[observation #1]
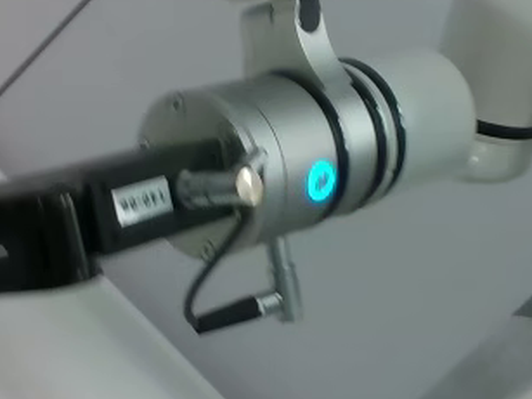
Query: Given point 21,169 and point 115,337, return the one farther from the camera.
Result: Point 21,169
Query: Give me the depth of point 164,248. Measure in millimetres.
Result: 768 millimeters
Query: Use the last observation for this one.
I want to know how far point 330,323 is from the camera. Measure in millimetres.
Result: 767 millimeters
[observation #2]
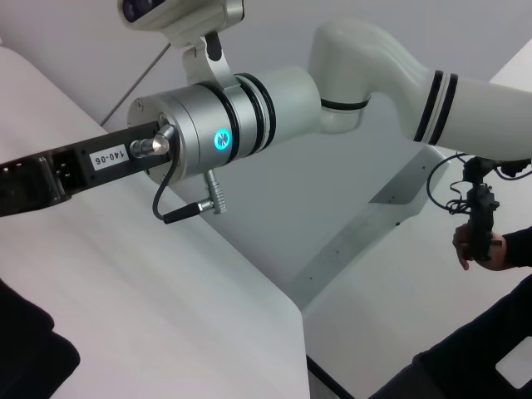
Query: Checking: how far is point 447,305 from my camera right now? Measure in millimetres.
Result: 2191 millimeters
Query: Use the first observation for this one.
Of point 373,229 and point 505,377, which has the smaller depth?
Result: Point 373,229
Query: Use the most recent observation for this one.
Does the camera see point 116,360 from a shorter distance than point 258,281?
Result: Yes
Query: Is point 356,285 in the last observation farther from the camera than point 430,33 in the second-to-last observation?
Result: Yes
